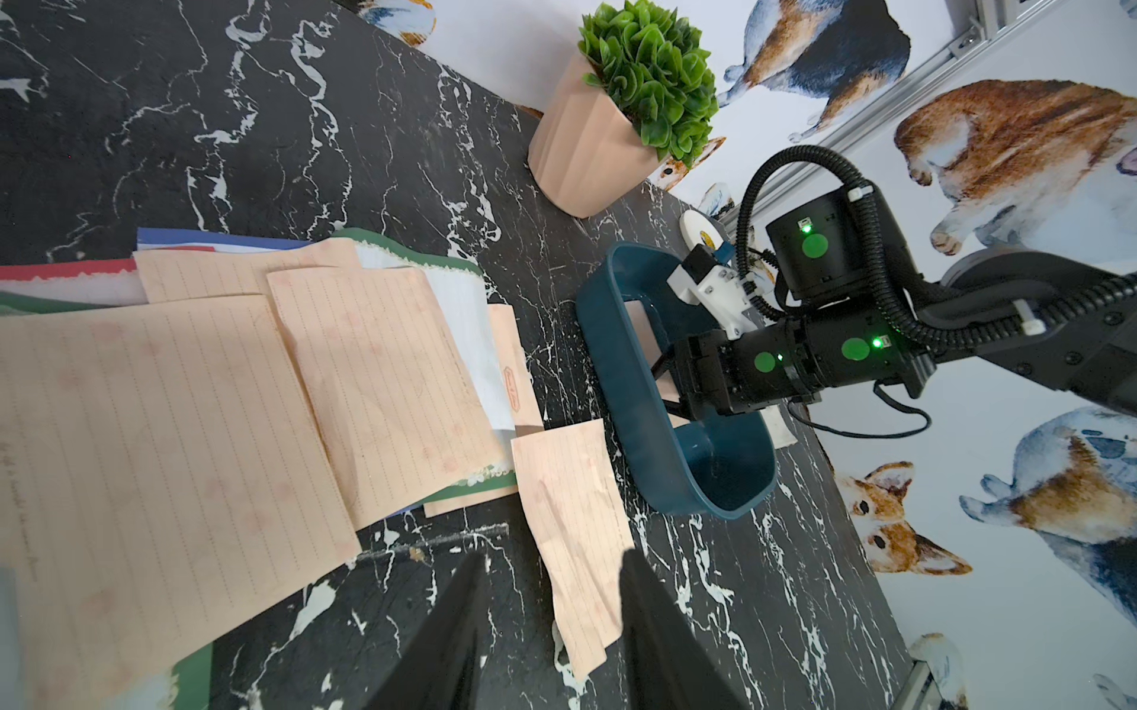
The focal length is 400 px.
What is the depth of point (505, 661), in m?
0.227
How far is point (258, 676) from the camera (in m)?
0.166
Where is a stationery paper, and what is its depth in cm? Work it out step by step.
Pixel: (175, 516)
Edges: (132, 306), (199, 648)
Size in pixels = √((199 − 132)² + (648 − 306)²) = 349 px
Actual size ≈ 13.9 cm
Distance = focal length × actual size ÷ size in pixels = 400 × 13.9 ÷ 349 = 15.9 cm
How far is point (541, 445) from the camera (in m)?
0.295
